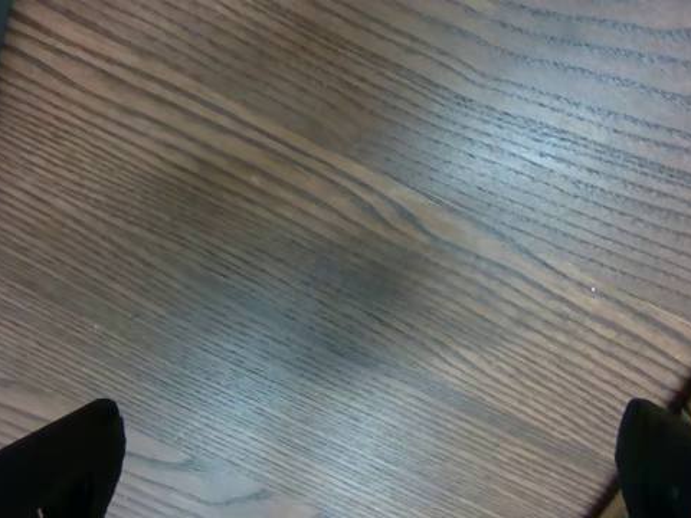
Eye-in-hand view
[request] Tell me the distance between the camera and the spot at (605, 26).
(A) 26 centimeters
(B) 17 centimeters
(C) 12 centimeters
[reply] (B) 17 centimeters
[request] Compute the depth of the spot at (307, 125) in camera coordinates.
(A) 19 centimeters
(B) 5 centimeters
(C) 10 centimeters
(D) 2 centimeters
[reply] (A) 19 centimeters
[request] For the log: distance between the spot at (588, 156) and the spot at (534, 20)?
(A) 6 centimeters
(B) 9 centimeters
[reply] (A) 6 centimeters
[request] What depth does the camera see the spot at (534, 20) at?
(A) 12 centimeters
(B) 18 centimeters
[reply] (B) 18 centimeters
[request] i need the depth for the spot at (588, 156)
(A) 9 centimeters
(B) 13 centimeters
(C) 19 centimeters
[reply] (C) 19 centimeters
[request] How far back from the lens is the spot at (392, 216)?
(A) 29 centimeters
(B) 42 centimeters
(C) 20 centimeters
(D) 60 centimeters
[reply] (C) 20 centimeters
